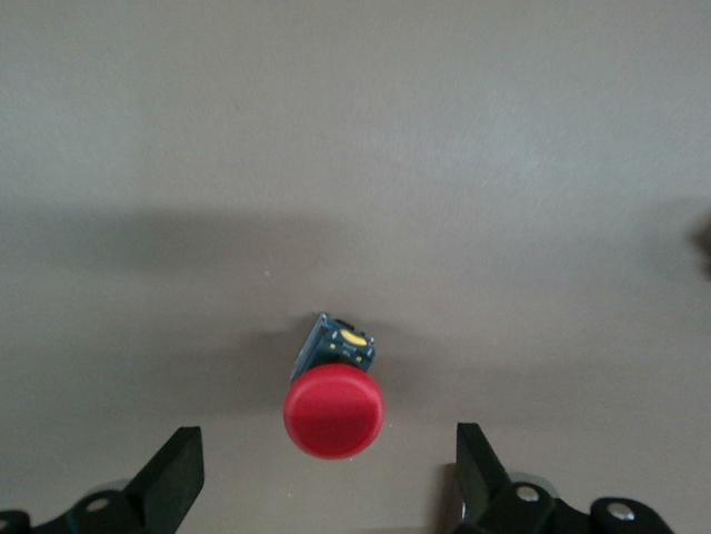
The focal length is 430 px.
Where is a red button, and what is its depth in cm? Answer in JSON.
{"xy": [334, 406], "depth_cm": 15.8}
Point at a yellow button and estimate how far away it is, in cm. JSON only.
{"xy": [349, 336], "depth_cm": 19.6}
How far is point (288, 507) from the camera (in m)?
0.248
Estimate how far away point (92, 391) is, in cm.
22.6
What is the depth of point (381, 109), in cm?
21.3
